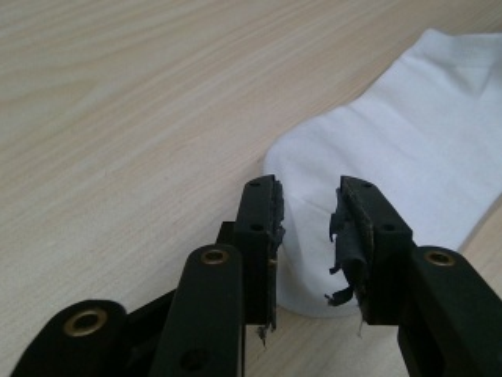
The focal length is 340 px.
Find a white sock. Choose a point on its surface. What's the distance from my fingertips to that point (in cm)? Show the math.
Where the fingertips would meet: at (308, 211), depth ~ 11.4 cm
White sock: at (454, 123), depth ~ 18.1 cm
Ahead = object depth - fingertip depth = 18.1 - 11.4 = 6.7 cm
Right of the fingertips ~ 8.3 cm
Down from the fingertips ~ -4.2 cm
Straight-line distance = sqrt(ahead**2 + right**2 + down**2) = sqrt(6.7**2 + 8.3**2 + (-4.2)**2) = 11.5 cm
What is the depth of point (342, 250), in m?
0.082
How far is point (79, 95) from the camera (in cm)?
16.3
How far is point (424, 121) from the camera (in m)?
0.179
